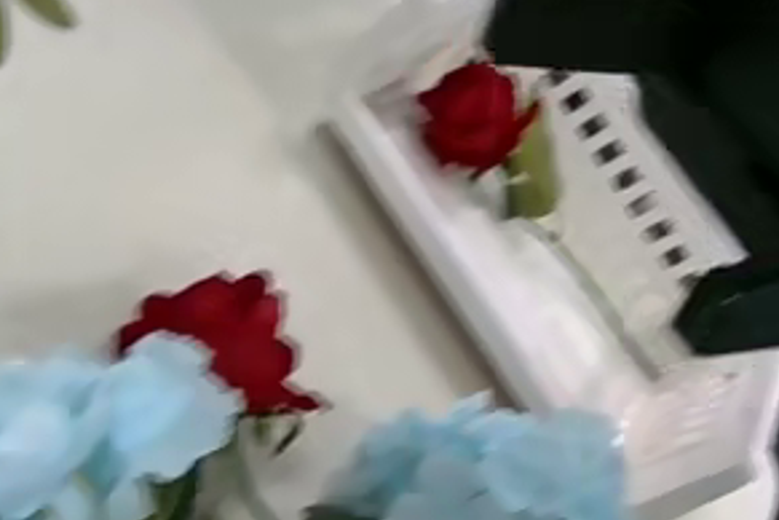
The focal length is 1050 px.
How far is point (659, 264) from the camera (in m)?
0.859
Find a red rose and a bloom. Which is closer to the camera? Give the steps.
Red rose: pixel (477, 116), depth ~ 72.7 cm
Bloom: pixel (477, 475), depth ~ 48.0 cm
Compare the depths: 48.0 < 72.7
Closer: bloom
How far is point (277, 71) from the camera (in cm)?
67.9
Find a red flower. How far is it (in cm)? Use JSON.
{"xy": [242, 325], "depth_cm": 45.5}
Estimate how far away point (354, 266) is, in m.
0.645
